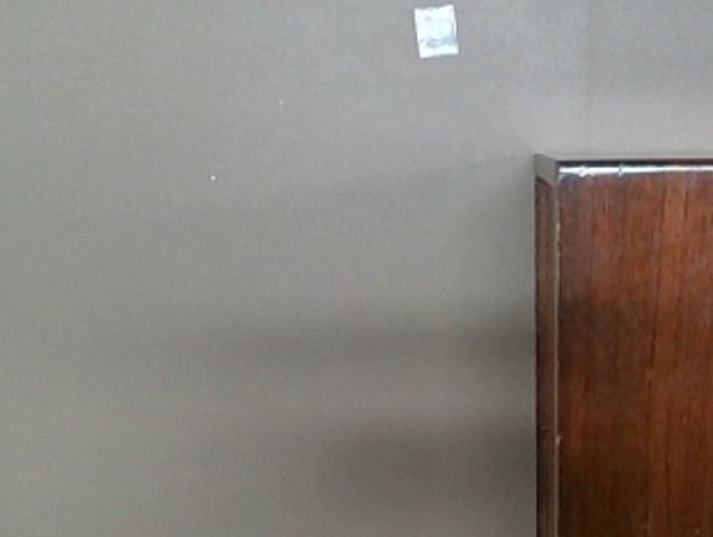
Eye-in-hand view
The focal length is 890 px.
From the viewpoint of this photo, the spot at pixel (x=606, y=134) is 538 mm away.
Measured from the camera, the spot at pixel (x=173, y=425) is 601 mm away.
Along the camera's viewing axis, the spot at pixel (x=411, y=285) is 567 mm out.
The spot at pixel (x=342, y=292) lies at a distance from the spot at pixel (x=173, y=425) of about 144 mm.
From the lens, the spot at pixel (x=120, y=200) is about 585 mm away.
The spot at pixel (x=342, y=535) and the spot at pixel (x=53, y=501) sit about 194 mm from each other.
